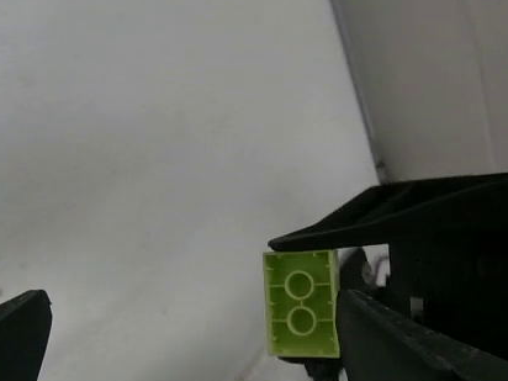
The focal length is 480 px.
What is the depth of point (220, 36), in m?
0.479
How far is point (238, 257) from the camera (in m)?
0.489
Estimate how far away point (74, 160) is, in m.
0.356
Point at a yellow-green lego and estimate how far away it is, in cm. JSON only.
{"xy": [301, 279], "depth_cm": 21.4}
